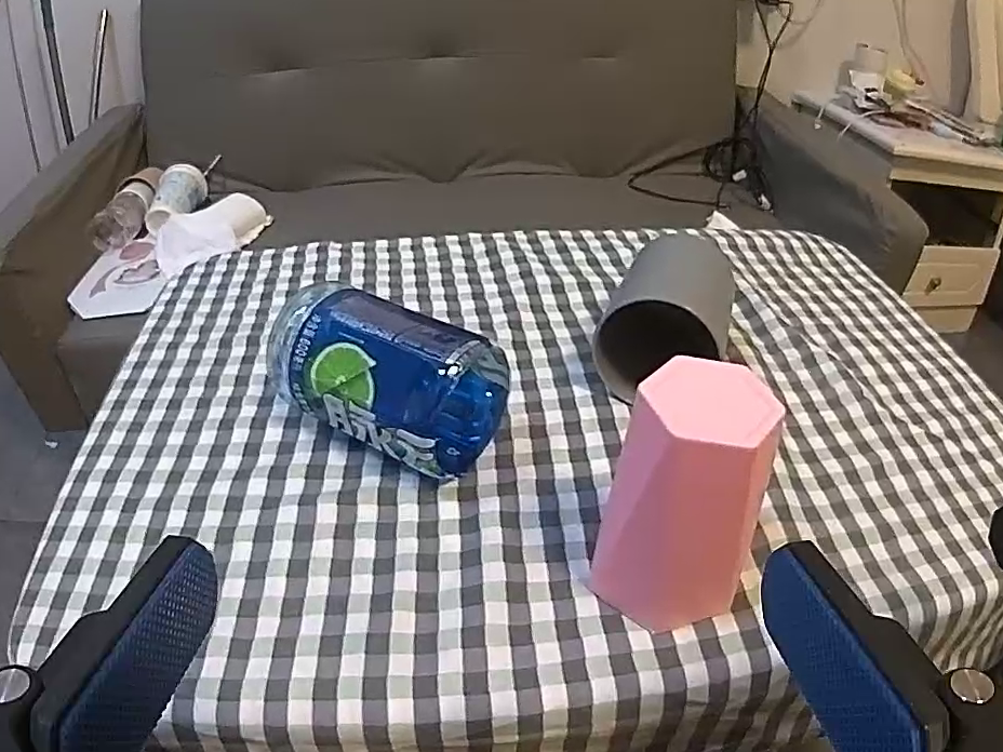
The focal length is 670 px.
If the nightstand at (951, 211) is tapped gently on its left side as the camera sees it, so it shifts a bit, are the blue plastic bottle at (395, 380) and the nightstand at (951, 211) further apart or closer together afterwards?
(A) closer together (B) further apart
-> B
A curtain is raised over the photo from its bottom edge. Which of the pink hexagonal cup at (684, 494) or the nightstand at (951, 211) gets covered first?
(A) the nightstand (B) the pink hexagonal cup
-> B
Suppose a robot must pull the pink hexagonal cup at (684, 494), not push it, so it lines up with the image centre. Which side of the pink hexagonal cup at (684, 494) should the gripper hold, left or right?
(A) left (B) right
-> A
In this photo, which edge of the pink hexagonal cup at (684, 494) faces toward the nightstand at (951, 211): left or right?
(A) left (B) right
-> B
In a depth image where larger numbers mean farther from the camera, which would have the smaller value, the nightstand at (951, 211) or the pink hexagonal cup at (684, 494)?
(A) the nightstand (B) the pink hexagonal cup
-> B
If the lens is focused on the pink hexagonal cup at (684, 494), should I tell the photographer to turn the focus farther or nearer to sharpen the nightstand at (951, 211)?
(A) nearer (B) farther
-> B
